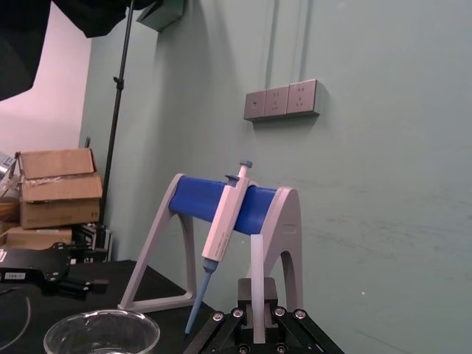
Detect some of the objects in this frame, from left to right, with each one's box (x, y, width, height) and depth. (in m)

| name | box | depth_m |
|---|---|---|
| cardboard box | [0, 197, 20, 25] | 1.858 |
| cardboard box | [0, 221, 19, 26] | 1.853 |
| black umbrella softbox | [0, 0, 50, 101] | 1.130 |
| cardboard box | [5, 227, 67, 22] | 1.552 |
| cardboard box | [20, 148, 82, 81] | 1.673 |
| clear glass dish | [44, 310, 116, 44] | 0.291 |
| blue white pipette stand | [118, 165, 185, 148] | 0.401 |
| white pipette | [185, 161, 69, 173] | 0.397 |
| wall power socket | [263, 86, 26, 31] | 0.862 |
| wall power socket | [287, 79, 32, 35] | 0.794 |

